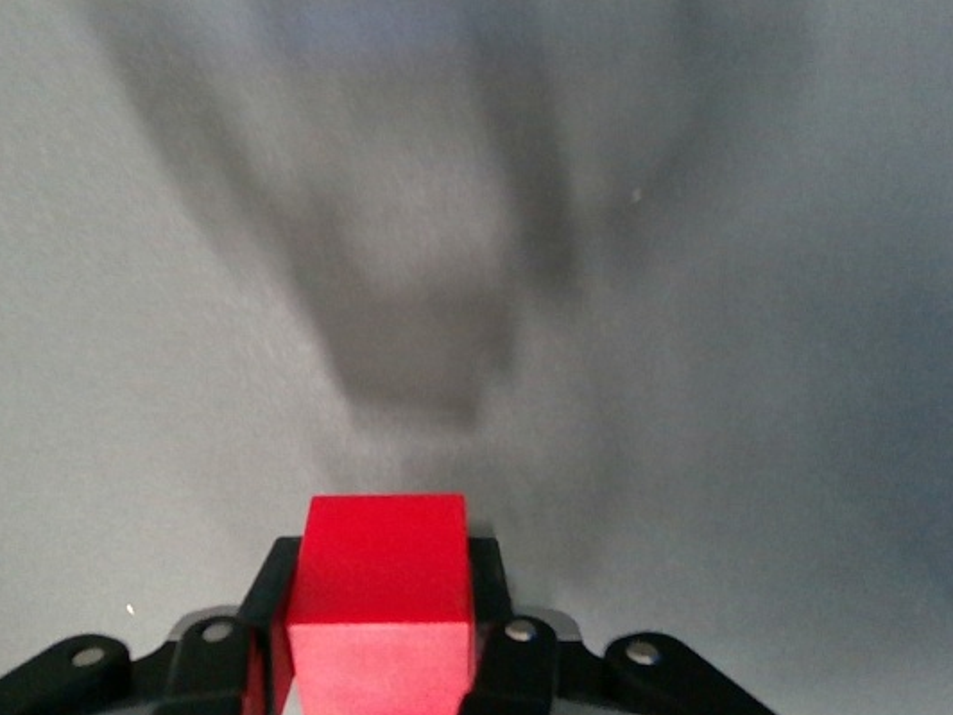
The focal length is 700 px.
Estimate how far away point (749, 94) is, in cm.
14.3
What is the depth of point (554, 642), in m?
0.114
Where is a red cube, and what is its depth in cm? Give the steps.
Pixel: (382, 622)
Edges: (289, 611), (472, 611)
Size in the image = 472 − 289 = 183 px
Physical size ≈ 3.4 cm
Distance = focal length × physical size / size in the image = 700 × 3.4 / 183 = 13.0 cm
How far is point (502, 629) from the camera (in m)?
0.116
